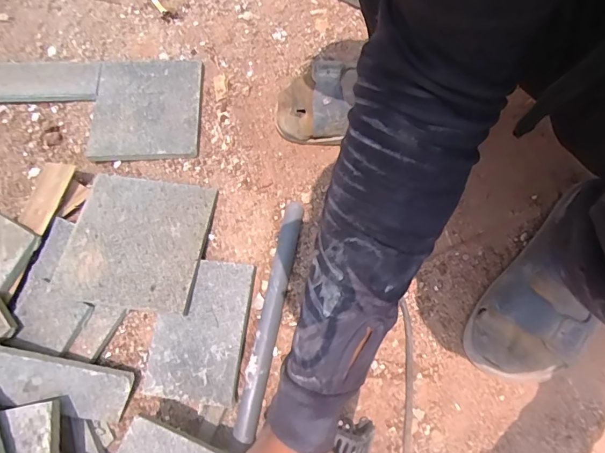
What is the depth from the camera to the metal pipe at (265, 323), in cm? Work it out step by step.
Edge pixels: (294, 201), (241, 443)
True size across the line of sight ≈ 27.3 cm
Size in the image = sqrt((294 - 241)^2 + (443 - 201)^2) = 248 px
Focal length ≈ 420 px
Depth = focal length * true size / size in the image = 420 * 27.3 / 248 = 46.2 cm
